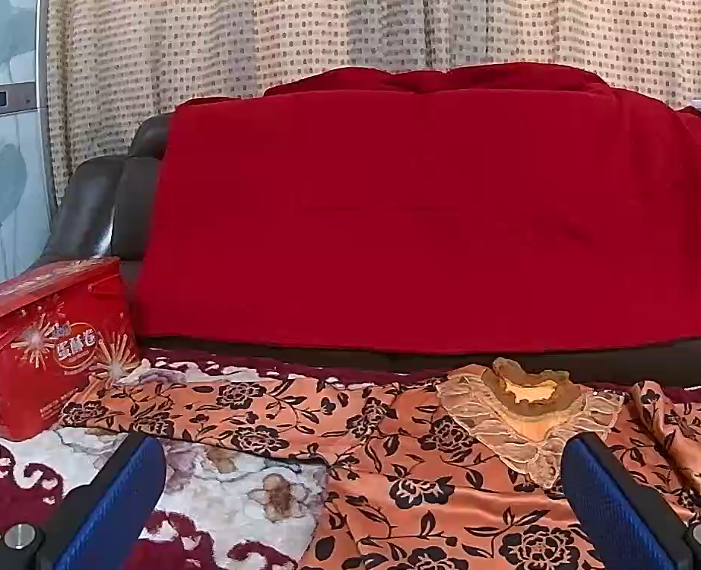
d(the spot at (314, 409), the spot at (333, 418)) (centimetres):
3.3
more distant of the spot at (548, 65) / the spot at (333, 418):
spot at (548, 65)
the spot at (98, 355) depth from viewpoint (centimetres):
67.5
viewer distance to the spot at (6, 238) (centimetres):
111.6
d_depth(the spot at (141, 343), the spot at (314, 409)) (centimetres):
23.8
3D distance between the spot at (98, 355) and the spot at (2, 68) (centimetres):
103.1
